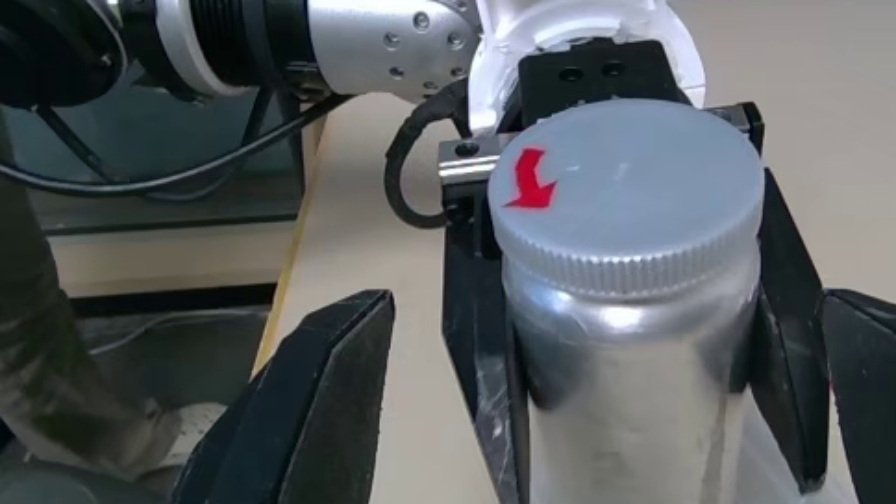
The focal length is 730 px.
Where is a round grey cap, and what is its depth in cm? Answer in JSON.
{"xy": [622, 199], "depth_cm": 12.3}
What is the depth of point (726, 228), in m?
0.117
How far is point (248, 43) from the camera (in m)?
0.256
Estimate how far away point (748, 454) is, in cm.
30.7
